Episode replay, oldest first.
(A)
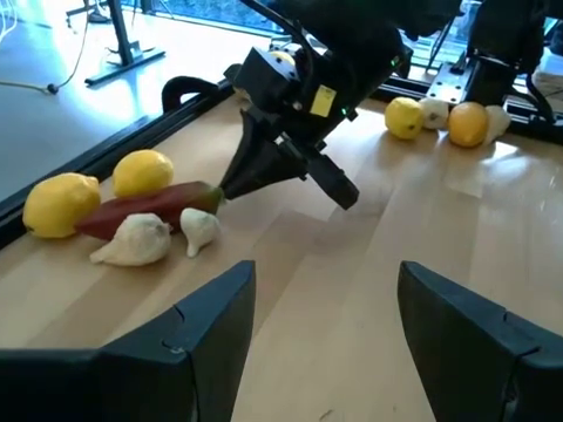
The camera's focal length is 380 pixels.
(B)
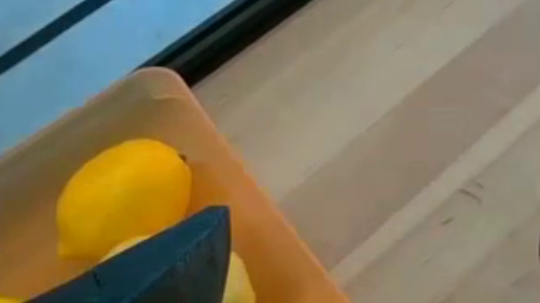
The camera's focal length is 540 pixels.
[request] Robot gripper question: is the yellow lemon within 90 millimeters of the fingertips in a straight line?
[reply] no
